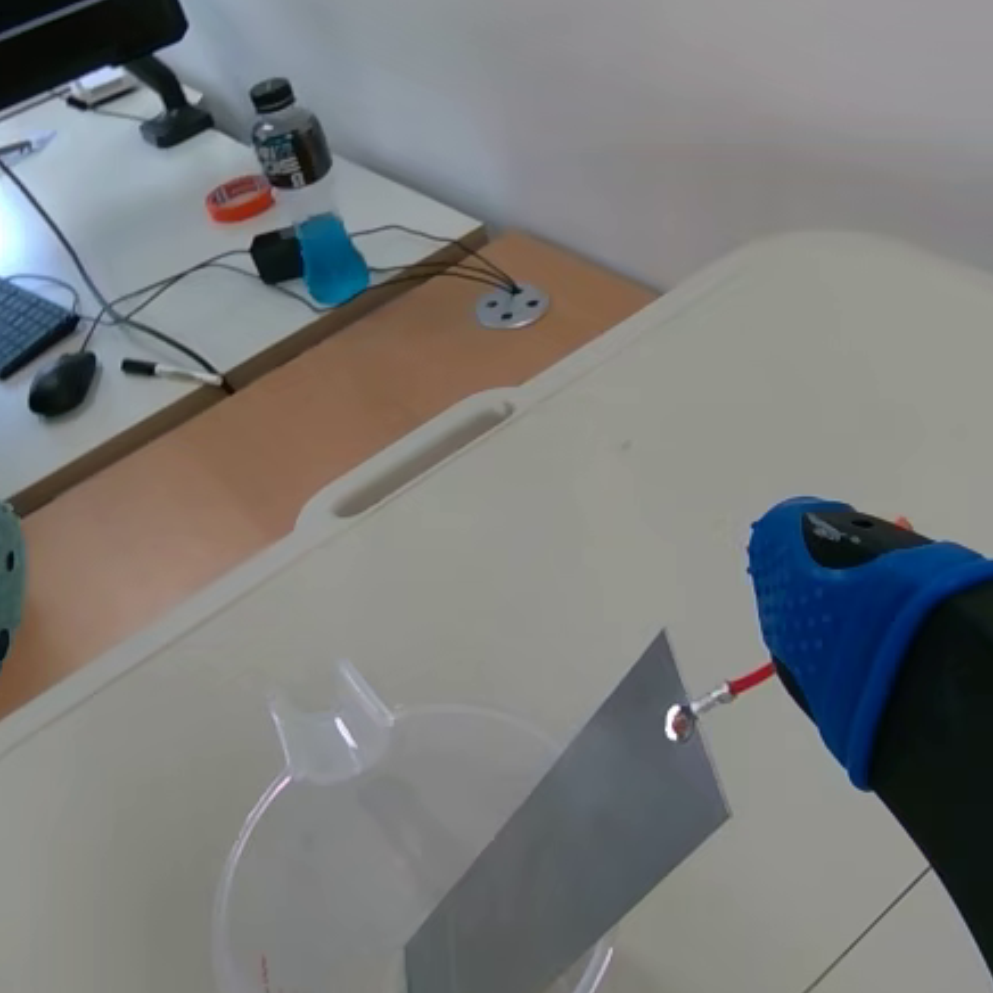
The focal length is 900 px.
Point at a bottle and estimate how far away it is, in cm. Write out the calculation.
Position in the image: (292, 153)
Edges: (269, 81), (343, 302)
Span in the image = √((343 - 269)² + (302 - 81)²) = 233 px
Actual span ≈ 22.5 cm
Distance from the camera = focal length × actual span / span in the image = 900 × 22.5 / 233 = 86.9 cm
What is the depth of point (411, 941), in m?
0.269
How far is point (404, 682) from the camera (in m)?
0.343
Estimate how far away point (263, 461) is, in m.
0.816
